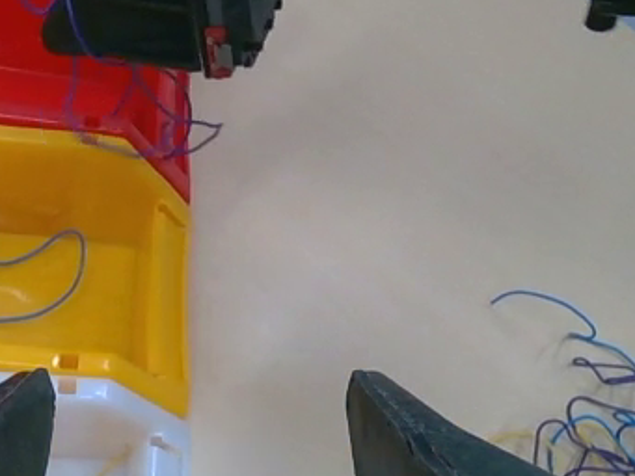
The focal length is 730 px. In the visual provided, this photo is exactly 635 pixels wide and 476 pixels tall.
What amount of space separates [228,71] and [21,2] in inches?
7.53

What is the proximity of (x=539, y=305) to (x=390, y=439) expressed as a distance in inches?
15.20

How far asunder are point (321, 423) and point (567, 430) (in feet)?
0.47

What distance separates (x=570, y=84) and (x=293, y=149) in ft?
0.86

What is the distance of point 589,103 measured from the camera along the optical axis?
2.007 feet

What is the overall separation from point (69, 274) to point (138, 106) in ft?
0.33

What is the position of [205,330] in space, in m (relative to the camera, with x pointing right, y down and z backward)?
(-0.061, 0.050, -0.388)

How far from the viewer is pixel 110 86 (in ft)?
1.46

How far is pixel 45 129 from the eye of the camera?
0.33m

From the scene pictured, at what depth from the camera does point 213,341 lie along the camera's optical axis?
1.264 feet

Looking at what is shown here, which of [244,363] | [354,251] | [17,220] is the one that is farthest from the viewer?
[354,251]

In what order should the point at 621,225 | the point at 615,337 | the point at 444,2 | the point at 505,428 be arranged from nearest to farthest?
the point at 505,428 < the point at 615,337 < the point at 621,225 < the point at 444,2

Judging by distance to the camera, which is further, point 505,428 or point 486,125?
point 486,125

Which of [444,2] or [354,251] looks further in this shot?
[444,2]

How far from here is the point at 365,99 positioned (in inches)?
20.80

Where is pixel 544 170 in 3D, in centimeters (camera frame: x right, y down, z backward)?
(16.0, -4.7, -55.1)

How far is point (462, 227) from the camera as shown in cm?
49.2

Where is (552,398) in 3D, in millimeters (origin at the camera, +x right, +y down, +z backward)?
(137, 96, -441)

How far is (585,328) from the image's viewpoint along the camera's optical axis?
480 mm

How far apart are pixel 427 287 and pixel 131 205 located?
191 millimetres

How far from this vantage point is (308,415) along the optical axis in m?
0.38

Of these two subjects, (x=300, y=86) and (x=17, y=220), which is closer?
(x=17, y=220)

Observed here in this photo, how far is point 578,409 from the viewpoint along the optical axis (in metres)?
0.44
